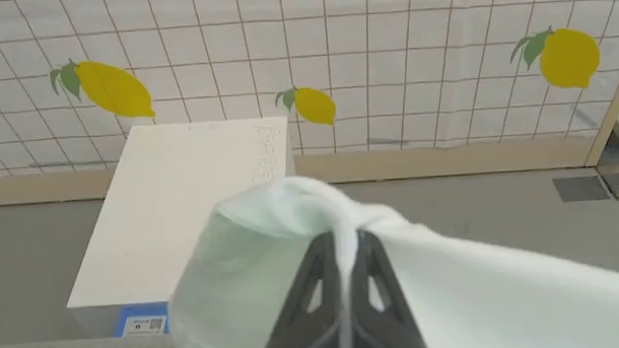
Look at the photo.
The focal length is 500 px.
further back: the white box near [185, 211] or the spot at [534, 235] ... spot at [534, 235]
the lemon-print screen near [185, 9] depth (cm) ... 56
the spot at [214, 49] distance to camera (cm) ... 60
distance camera to the spot at [429, 206] (cm) ... 71
the spot at [194, 14] camera distance (cm) ... 57
sensor-to-spot at [452, 155] distance (cm) ... 72
the spot at [480, 196] z-depth (cm) ... 71
spatial distance the lemon-print screen near [185, 9] to the spot at [429, 206] (cm) ... 41
